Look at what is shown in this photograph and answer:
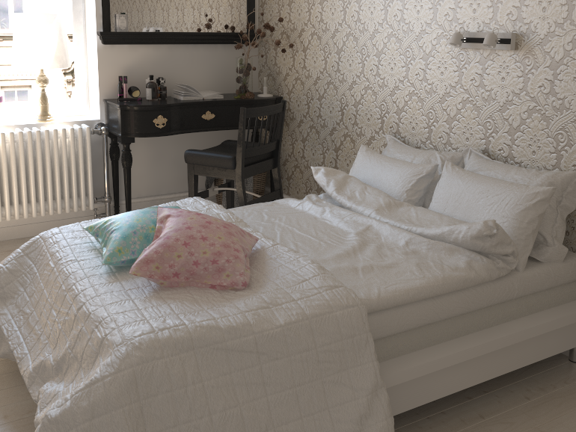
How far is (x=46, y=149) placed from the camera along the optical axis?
387cm

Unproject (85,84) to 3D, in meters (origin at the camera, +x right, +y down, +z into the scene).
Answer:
(-1.33, -0.86, 4.28)

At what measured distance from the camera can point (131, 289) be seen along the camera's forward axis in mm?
2019

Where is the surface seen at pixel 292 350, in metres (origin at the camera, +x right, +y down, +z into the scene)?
(0.01, 0.36, 1.81)

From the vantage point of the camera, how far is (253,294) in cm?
194

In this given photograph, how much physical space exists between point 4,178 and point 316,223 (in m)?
2.04

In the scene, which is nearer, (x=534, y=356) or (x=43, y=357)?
(x=43, y=357)

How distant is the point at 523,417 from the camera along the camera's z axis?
2.28 m

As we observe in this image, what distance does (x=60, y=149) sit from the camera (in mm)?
3990

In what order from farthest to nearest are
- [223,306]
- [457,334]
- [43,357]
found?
1. [457,334]
2. [43,357]
3. [223,306]

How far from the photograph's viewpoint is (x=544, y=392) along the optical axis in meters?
2.43

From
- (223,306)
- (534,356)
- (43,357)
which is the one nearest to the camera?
(223,306)

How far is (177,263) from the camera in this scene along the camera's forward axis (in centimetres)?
202

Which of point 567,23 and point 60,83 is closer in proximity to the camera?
point 567,23

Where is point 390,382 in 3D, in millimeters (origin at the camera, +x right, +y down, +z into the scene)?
(303, 486, 2000)

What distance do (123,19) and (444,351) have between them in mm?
2920

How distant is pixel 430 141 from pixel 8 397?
2098mm

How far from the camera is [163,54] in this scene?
13.9 ft

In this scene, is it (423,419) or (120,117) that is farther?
(120,117)

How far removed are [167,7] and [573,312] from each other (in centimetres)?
304

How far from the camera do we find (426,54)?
123 inches

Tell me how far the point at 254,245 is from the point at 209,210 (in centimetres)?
41

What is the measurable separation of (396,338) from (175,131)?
7.66 ft
